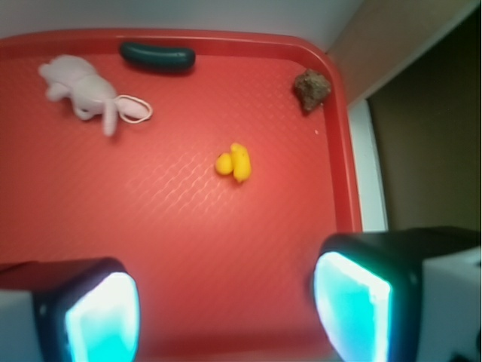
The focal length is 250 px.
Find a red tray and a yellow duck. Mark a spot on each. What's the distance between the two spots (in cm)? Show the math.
Red tray: pixel (218, 252), depth ≈ 21.9 cm
Yellow duck: pixel (235, 162), depth ≈ 20.5 cm
Offset across the image ≈ 7.9 cm
Depth offset = 21.9 - 20.5 = 1.4 cm
Distance = sqrt(offset across the image^2 + depth offset^2) = sqrt(7.9^2 + 1.4^2) = 8.0 cm
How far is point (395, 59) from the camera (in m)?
0.182
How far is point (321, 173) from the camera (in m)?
0.243
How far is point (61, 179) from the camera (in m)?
0.214
